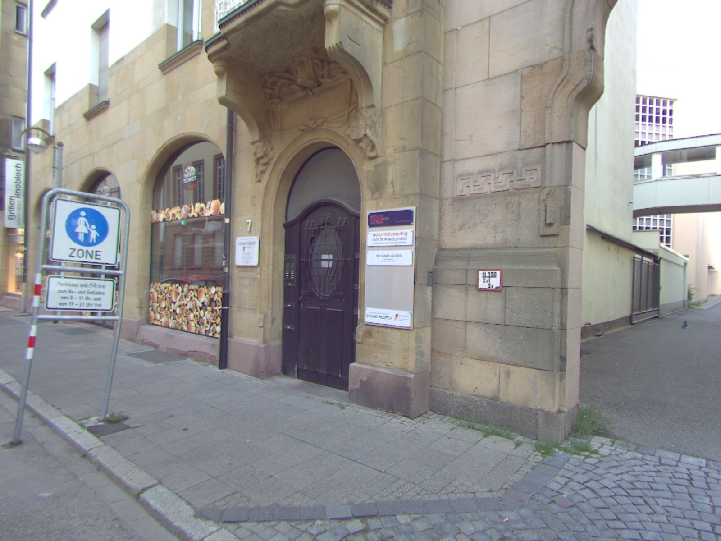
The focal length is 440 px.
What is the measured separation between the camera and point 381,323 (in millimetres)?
4737

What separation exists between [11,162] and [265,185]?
13.2 metres

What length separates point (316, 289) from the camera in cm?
676

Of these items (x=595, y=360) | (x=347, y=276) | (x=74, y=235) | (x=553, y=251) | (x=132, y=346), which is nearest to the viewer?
(x=553, y=251)

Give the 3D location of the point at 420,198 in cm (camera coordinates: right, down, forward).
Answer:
(62, -72, 459)

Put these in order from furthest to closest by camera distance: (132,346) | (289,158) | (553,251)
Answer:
(132,346), (289,158), (553,251)

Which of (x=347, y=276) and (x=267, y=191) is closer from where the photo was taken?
(x=347, y=276)

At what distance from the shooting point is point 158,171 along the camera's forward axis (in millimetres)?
9018

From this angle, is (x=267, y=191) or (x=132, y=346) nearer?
(x=267, y=191)

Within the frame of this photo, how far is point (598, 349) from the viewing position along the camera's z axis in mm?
7687

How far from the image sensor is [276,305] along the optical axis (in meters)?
6.24

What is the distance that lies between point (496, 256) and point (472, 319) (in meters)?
0.63

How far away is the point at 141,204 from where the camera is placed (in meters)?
8.81

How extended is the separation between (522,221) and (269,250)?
11.2 feet

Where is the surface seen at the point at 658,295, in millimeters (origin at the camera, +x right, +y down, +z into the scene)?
(12886, 1028, 19579)

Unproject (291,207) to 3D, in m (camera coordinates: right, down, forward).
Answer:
(-1.01, -0.89, 6.52)

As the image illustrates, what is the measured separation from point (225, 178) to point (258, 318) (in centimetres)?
207

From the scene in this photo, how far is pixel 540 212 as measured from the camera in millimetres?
4085

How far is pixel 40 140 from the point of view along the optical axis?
11298 mm

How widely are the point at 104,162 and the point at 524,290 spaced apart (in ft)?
31.9

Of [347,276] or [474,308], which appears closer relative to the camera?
[474,308]

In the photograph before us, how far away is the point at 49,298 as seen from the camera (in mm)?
4165

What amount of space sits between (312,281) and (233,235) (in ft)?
5.03
